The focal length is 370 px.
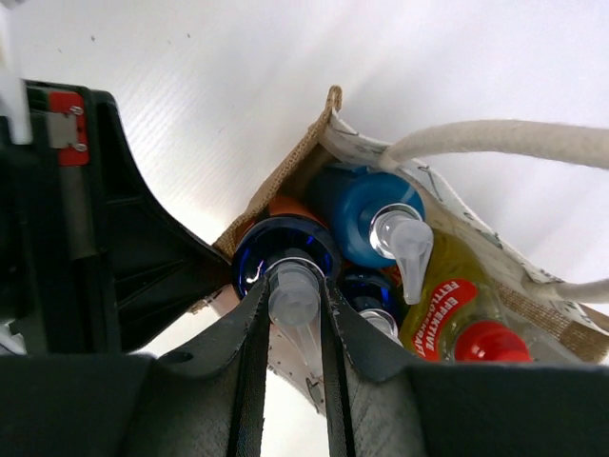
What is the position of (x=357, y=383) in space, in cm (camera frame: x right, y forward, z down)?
(0.9, 6.3, 2.5)

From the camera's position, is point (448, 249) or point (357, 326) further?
point (448, 249)

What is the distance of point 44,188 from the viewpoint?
0.099m

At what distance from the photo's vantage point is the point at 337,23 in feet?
1.053

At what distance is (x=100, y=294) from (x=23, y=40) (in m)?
0.315

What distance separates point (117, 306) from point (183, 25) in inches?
10.88

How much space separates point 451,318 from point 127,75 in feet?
1.051

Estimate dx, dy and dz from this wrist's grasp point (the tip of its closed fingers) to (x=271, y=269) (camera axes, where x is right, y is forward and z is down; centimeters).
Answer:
(-1.0, 0.5, -0.4)

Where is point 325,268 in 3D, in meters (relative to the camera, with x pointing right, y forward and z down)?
(0.010, 0.178, 0.018)

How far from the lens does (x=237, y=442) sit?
7.3cm

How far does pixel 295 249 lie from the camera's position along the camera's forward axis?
0.571 ft

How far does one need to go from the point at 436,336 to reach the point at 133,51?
0.326 metres

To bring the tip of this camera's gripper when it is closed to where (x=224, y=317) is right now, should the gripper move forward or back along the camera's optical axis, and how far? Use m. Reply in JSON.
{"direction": "back", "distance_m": 0.048}

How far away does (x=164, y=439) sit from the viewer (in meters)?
0.044

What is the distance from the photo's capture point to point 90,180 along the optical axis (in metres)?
0.109

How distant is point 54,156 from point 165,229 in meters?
0.061

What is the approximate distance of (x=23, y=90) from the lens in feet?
0.305

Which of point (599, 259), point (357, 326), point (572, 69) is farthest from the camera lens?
point (599, 259)

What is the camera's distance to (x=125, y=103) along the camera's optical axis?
1.066 ft

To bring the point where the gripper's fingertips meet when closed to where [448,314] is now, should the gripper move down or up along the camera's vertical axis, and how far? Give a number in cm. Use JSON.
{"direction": "down", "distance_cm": 2.1}

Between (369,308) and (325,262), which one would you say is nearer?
(325,262)

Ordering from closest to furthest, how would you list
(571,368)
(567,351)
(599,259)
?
(571,368), (567,351), (599,259)

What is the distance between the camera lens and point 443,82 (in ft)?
1.089

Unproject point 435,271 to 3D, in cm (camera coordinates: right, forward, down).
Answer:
(7.6, 21.5, 2.3)

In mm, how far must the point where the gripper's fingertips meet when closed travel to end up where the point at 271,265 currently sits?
14

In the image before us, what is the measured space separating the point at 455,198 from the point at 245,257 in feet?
0.358

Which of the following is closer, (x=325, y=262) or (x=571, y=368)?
(x=571, y=368)
